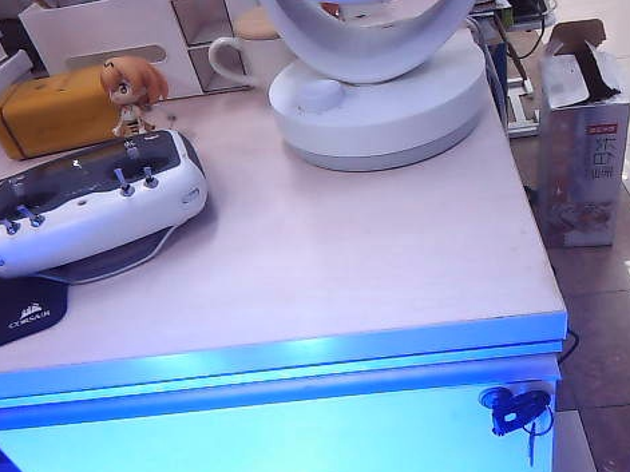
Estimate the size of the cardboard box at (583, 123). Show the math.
Real size: about 54.5 cm
Edge pixels: (581, 244), (586, 20)
Apparent size = sqrt((586 - 581)^2 + (244 - 20)^2) = 224 px
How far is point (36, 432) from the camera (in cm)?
45.4
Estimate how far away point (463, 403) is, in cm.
43.2
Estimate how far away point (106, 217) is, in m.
0.450
